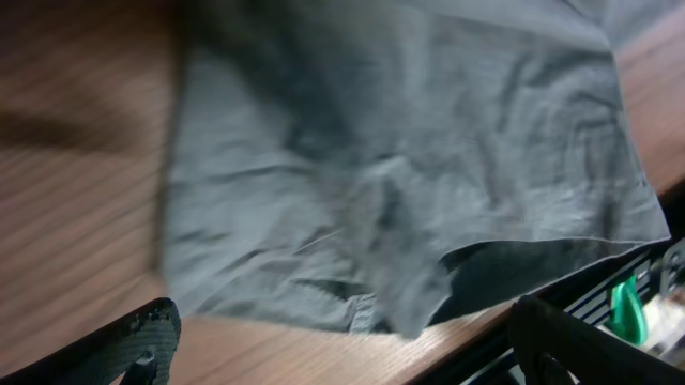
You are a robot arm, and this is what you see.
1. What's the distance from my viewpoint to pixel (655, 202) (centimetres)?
25.9
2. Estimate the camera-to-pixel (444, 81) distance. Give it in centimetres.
16.0
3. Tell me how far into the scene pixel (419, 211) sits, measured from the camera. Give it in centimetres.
18.5
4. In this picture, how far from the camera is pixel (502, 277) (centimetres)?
23.4
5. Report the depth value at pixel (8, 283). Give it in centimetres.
13.3
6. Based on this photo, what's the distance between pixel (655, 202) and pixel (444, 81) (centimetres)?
22.0
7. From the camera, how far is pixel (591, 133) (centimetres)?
20.9
